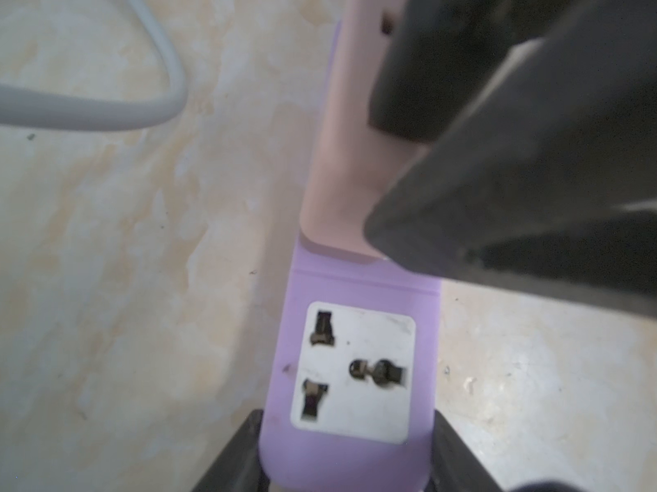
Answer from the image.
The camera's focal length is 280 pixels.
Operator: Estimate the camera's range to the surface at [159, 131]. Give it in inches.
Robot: 4.9 in
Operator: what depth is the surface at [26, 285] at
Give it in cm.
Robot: 10.5 cm
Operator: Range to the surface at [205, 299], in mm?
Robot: 107 mm
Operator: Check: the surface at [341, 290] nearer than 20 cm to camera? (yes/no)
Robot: yes
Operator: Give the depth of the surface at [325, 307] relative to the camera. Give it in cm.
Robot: 7.5 cm
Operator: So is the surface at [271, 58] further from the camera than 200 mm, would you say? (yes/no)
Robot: no
